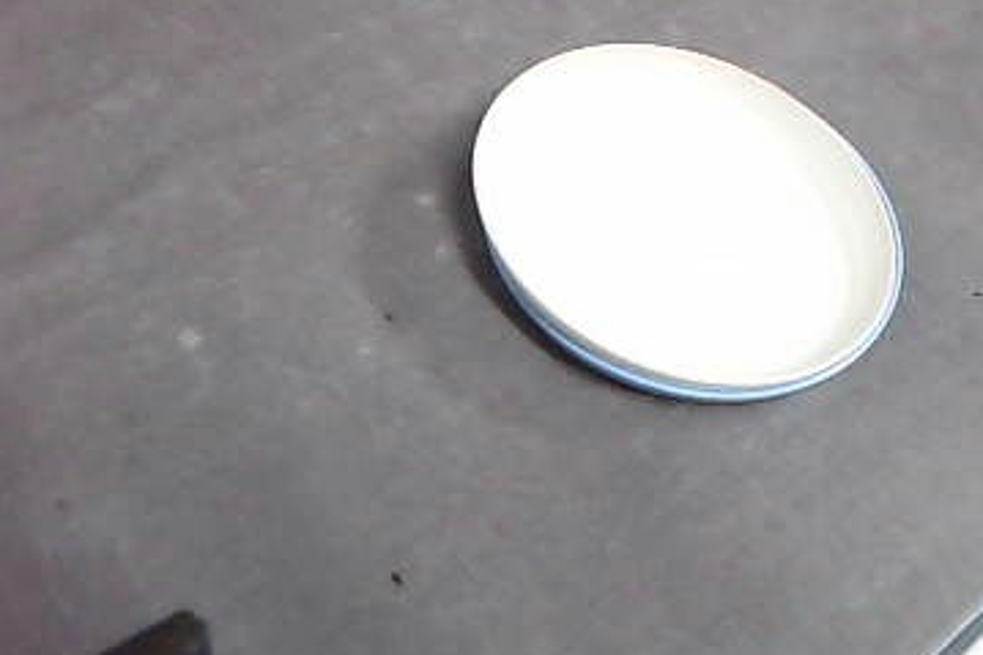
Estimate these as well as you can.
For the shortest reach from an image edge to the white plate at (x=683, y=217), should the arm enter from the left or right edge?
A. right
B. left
A
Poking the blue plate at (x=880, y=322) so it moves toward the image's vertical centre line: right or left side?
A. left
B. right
B
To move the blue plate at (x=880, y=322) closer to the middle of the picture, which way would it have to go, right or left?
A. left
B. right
A
